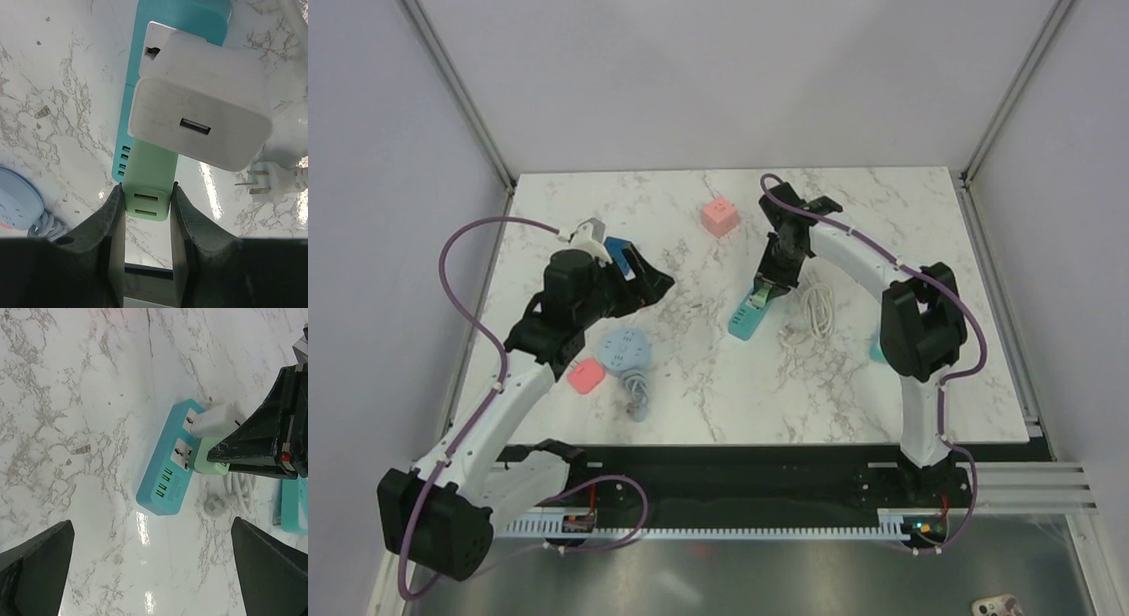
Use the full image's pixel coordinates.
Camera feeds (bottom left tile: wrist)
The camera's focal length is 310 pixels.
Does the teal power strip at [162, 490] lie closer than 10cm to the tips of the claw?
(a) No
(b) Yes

(a) No

